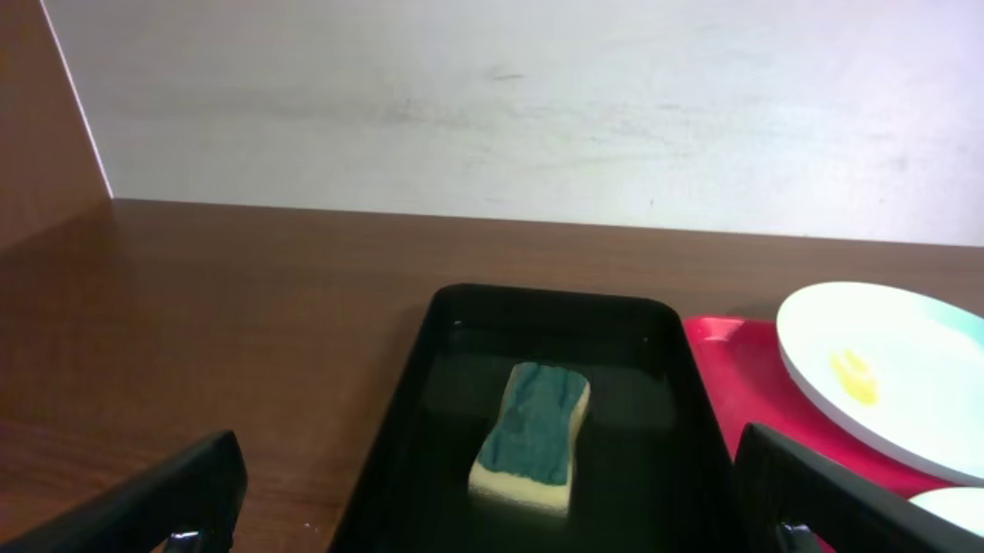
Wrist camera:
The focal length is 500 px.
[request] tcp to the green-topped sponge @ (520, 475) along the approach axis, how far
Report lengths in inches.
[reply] about 4.7 inches
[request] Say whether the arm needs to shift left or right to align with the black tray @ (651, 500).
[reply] right
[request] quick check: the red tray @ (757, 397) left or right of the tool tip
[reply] right
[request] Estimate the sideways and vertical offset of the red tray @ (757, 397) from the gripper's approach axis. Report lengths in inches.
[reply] right: 7.4 inches and down: 6.3 inches
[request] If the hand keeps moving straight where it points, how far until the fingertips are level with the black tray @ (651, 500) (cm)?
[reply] about 12.5 centimeters
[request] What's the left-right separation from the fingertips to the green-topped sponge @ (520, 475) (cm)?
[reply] right: 1.5 centimeters
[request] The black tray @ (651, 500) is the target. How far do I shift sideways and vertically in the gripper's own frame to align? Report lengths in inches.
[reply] right: 3.5 inches and down: 6.4 inches
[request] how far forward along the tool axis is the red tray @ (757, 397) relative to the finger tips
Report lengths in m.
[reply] about 0.211 meters
